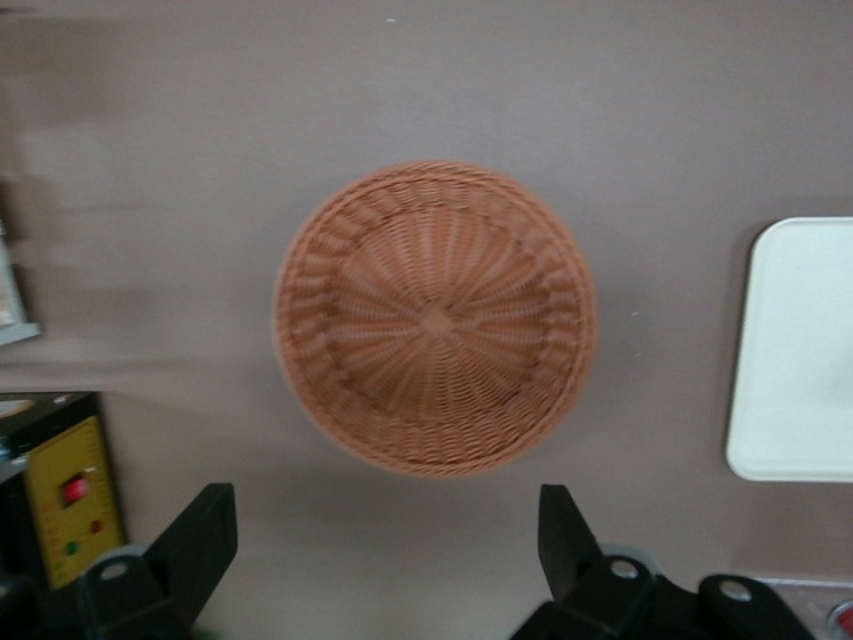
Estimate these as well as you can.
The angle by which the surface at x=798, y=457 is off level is 1°.
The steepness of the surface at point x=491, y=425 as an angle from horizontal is 58°.
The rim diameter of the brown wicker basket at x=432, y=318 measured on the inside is 0.273 m.
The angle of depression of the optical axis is 77°.
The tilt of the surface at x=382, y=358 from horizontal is 3°.
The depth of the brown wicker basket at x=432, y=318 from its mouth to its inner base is 0.047 m.
